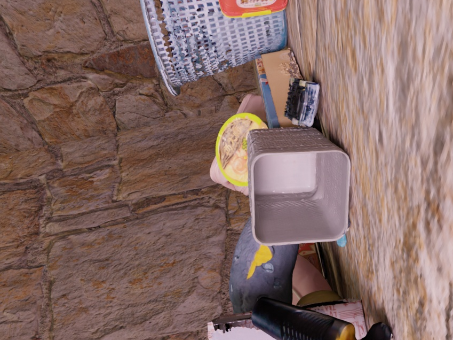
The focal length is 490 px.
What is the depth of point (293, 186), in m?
0.450
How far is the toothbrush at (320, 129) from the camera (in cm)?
55.3
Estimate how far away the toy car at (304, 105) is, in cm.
54.3
